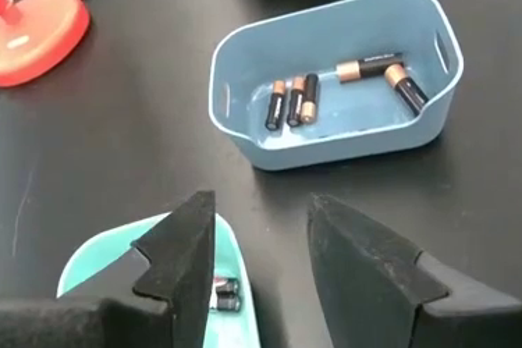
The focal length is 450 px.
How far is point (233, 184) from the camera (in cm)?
33.4
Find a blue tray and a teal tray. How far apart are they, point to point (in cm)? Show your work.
Blue tray: at (387, 21), depth: about 31.0 cm
Teal tray: at (233, 347), depth: about 25.8 cm
Difference across the image: about 22.7 cm
Depth difference = 31.0 - 25.8 = 5.2 cm
Distance = sqrt(difference across the image^2 + depth difference^2) = sqrt(22.7^2 + 5.2^2) = 23.3 cm
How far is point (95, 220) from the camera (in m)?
0.358
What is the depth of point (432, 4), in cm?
28.0
